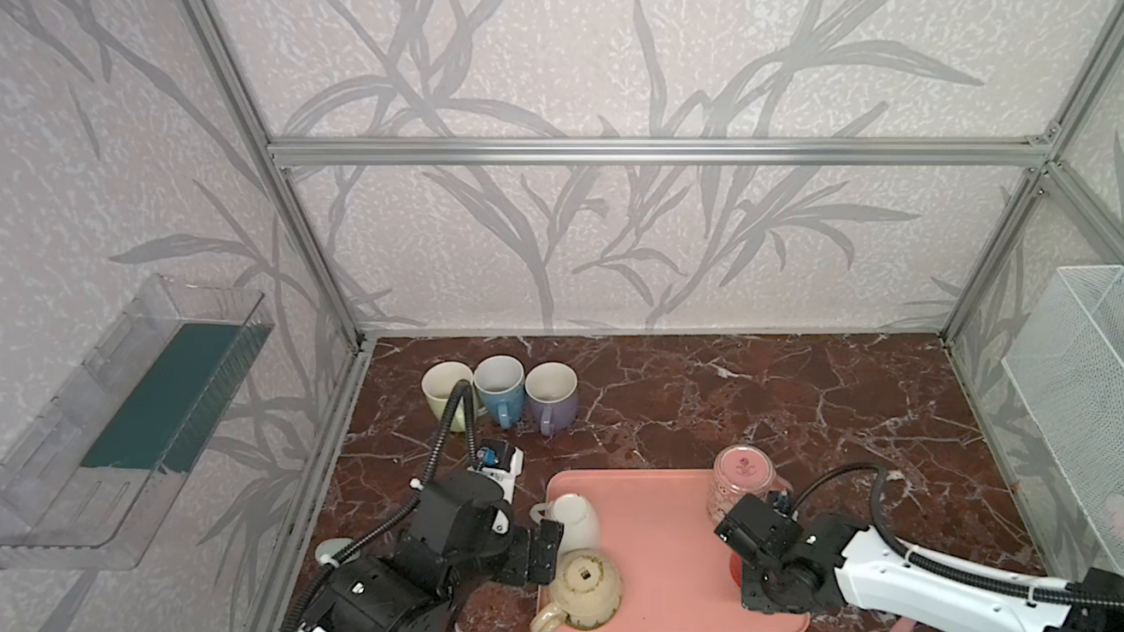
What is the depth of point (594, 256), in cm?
114.8
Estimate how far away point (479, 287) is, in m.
1.198
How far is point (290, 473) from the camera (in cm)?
107.1
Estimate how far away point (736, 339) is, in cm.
123.3
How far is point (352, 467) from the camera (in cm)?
104.9
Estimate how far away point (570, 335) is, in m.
1.251
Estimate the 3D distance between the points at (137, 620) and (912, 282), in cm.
130.9
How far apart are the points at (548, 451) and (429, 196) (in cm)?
47.1
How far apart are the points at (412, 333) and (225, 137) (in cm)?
45.8
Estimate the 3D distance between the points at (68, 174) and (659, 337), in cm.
89.1
